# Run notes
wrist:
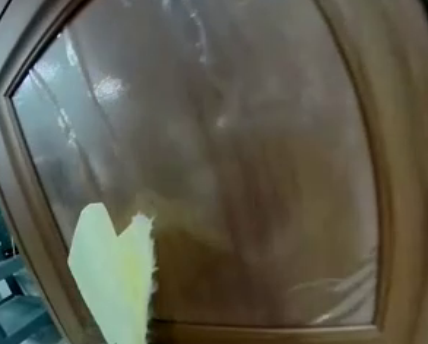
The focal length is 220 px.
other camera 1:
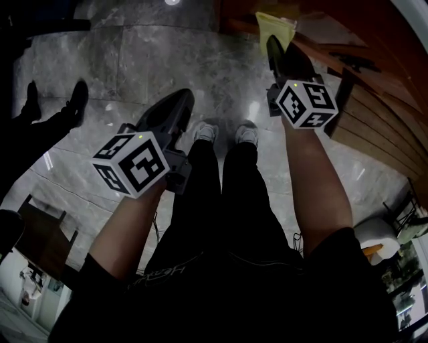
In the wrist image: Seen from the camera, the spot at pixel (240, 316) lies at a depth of 88 millimeters.
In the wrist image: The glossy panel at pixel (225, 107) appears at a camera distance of 81 millimeters.
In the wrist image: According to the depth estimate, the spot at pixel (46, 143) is 110 millimeters from the camera.
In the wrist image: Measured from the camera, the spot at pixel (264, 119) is 78 millimeters away.
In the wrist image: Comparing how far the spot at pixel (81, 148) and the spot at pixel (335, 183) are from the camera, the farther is the spot at pixel (81, 148).
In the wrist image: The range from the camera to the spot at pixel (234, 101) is 80 millimeters.
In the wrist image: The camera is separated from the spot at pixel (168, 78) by 85 millimeters.
